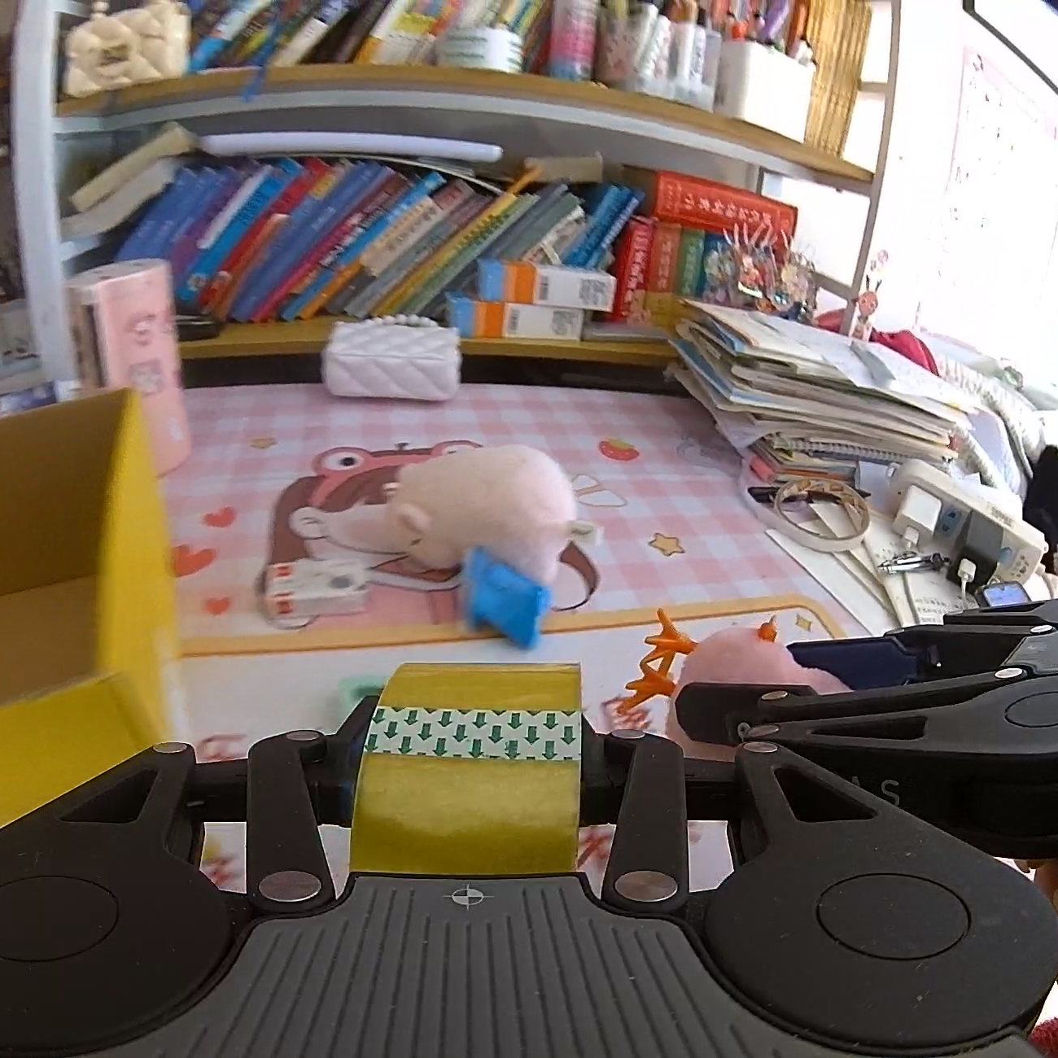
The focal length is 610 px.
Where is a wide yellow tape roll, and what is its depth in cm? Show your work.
Position in the image: (469, 774)
Endpoints: (357, 770), (580, 770)
Size in pixels = 580 - 357 = 223 px
Actual size: about 3.7 cm
Depth = focal length * actual size / size in pixels = 610 * 3.7 / 223 = 10.1 cm
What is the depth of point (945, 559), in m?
0.401
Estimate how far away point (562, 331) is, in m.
0.621
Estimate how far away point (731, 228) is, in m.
0.625
